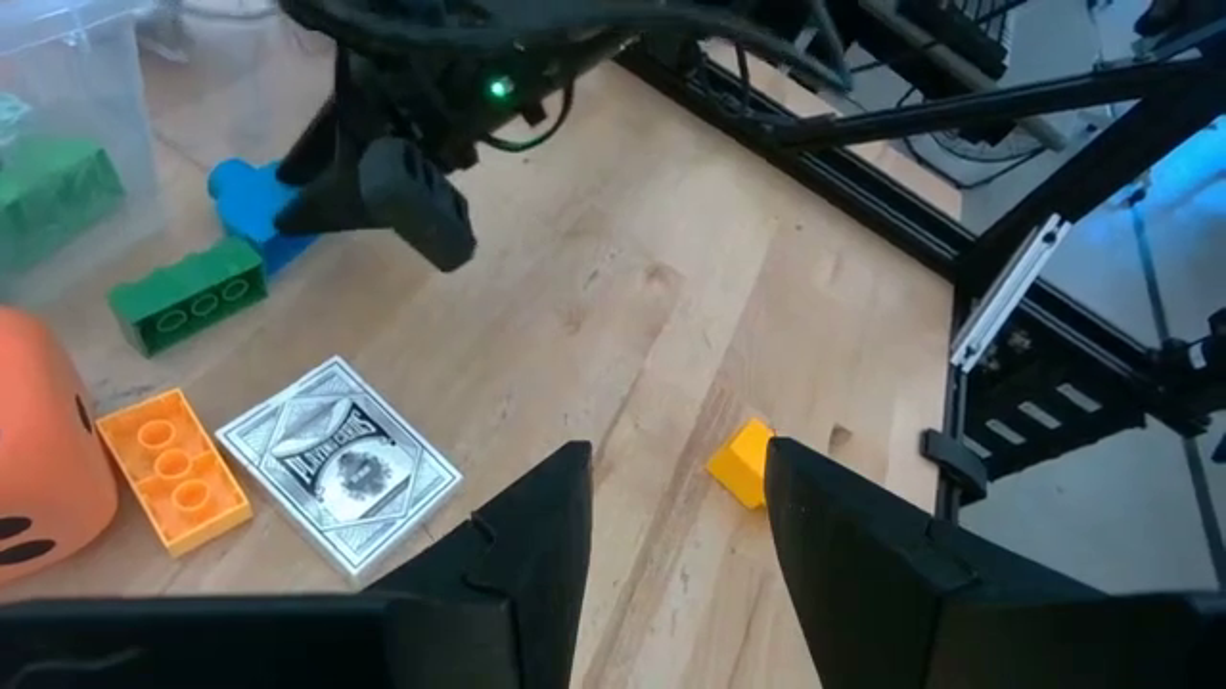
Query: How much does the orange brick near (156, 437) measure along its longest side?
A: 6.6 cm B: 3.1 cm
Result: A
Query: Width of the green block near (198, 289) please.
A: 3.4 cm B: 2.2 cm
Result: A
Query: Which is further into the scene, the yellow block near (738, 462) or the orange brick near (156, 437)?
A: the yellow block B: the orange brick
Result: A
